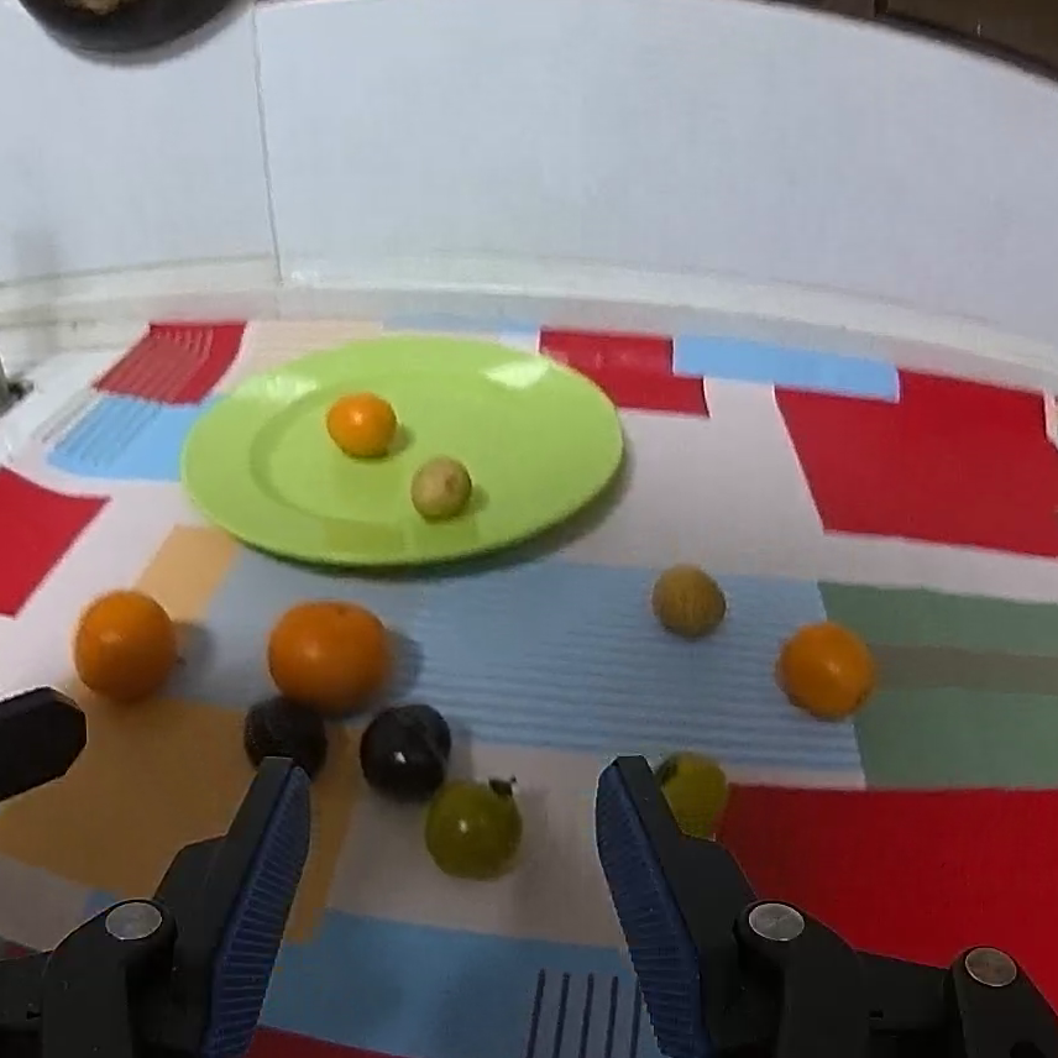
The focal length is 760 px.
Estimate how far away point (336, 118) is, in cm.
42.5
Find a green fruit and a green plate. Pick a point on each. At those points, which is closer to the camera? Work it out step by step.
Green fruit: at (473, 828), depth ≈ 19.6 cm
Green plate: at (541, 488), depth ≈ 33.8 cm
Depths: 19.6 < 33.8
Closer: green fruit
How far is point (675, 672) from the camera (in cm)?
26.7
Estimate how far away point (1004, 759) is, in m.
0.22
